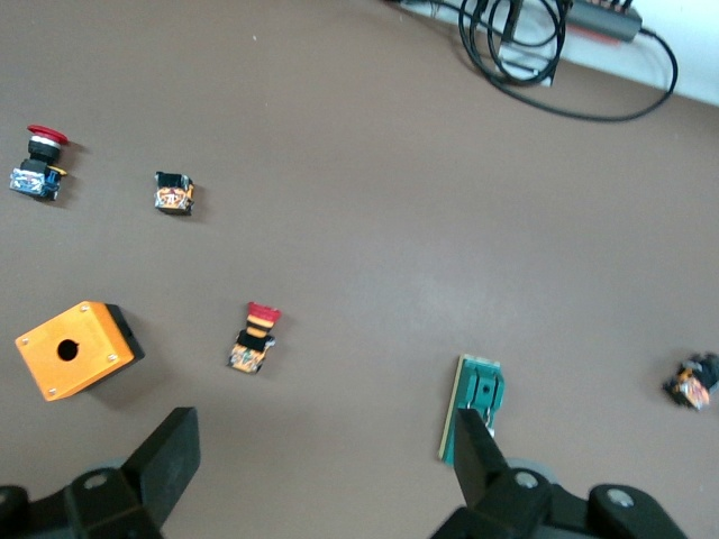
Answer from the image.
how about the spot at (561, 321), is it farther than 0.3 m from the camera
Yes
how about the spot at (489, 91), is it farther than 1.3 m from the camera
No
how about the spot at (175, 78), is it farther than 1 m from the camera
No
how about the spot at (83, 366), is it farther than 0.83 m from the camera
No
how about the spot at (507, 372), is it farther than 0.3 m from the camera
Yes
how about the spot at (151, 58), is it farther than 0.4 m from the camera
Yes
